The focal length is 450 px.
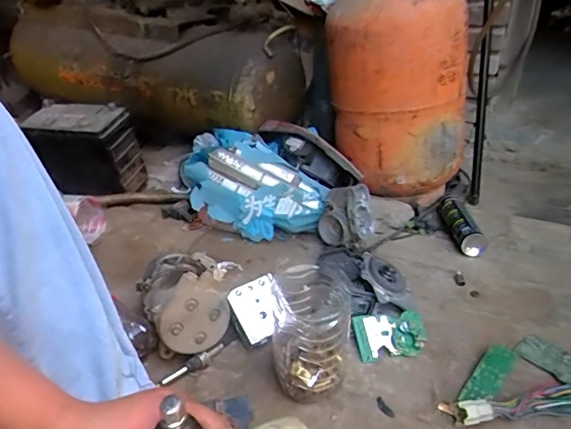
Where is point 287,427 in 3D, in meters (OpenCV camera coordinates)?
(0.002, 0.211, 0.447)

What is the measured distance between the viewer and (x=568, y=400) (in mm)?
570

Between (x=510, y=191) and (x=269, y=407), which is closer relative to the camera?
(x=269, y=407)

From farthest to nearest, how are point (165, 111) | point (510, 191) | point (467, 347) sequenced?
1. point (165, 111)
2. point (510, 191)
3. point (467, 347)

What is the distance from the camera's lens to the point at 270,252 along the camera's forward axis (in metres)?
0.933

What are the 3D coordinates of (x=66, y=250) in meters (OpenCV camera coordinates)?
(-0.217, 0.036, 0.445)

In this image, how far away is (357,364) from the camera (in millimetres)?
649

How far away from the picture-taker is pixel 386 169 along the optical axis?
39.49 inches

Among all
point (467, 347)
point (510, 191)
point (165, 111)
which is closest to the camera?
point (467, 347)

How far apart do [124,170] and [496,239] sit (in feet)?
2.900

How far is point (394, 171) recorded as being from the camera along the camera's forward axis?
99.4 cm

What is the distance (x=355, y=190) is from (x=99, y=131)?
2.030ft

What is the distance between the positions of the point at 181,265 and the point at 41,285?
9.24 inches

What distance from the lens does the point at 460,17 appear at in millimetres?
848

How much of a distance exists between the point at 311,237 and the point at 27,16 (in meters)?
1.203

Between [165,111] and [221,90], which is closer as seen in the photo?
[221,90]

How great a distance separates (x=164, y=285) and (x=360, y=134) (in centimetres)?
54.5

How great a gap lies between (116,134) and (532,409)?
3.263 feet

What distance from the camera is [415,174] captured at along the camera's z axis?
973mm

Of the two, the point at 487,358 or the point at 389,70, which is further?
the point at 389,70

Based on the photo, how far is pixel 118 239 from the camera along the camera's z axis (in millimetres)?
1011

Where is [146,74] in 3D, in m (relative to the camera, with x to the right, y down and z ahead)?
(-0.377, -0.379, 1.221)

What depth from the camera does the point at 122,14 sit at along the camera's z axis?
124.1 cm
